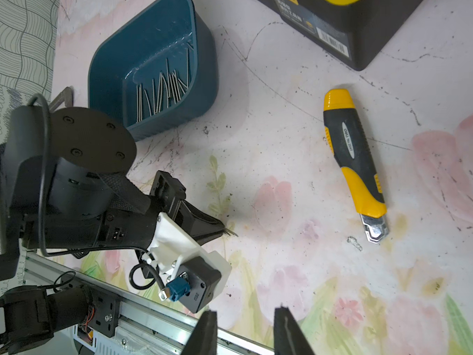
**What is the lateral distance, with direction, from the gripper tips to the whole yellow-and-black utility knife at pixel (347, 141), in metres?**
right by 0.107 m

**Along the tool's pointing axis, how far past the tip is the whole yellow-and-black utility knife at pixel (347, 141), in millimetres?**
179 mm

